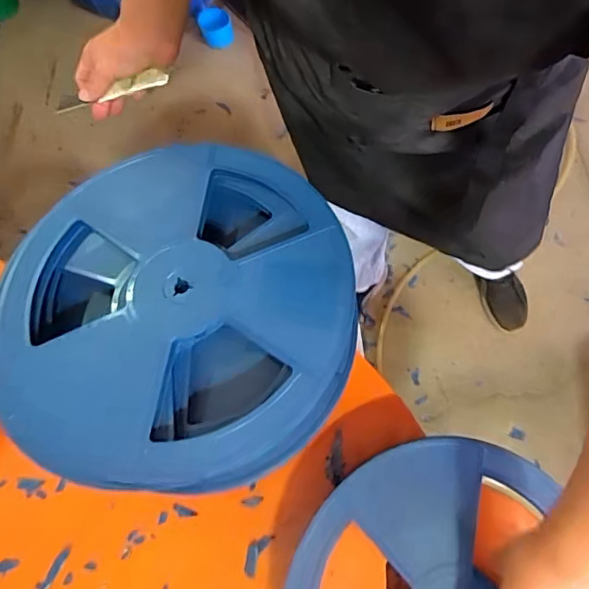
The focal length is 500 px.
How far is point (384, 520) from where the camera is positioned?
20.78 inches

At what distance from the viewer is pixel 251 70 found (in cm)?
133.8

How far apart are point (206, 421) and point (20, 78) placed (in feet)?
4.31

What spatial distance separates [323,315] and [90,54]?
13.85 inches

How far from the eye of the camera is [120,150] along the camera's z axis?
4.401 ft

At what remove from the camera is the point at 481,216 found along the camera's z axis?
0.59m

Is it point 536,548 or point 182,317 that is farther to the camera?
point 182,317

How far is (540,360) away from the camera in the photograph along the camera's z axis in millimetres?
1065

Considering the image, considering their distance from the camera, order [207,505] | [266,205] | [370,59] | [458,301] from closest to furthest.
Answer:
[370,59], [266,205], [207,505], [458,301]

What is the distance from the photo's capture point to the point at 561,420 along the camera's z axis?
1.00m

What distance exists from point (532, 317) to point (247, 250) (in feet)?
2.73

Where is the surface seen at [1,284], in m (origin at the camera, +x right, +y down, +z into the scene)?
(-0.273, -0.016, 0.522)

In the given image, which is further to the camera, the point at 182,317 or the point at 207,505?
the point at 207,505

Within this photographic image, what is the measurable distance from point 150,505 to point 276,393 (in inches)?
9.92

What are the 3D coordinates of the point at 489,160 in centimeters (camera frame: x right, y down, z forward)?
(20.7, -14.3, 49.1)

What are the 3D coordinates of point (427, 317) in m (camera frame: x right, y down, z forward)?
(0.307, 0.046, 1.128)

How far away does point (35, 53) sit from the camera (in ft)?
4.63

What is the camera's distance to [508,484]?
1.670 ft

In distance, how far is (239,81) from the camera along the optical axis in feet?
4.40

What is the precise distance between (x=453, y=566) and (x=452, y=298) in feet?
2.32

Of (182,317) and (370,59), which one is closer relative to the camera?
(370,59)

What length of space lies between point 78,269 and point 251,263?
17.6 centimetres

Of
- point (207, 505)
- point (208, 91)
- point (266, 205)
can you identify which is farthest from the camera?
point (208, 91)
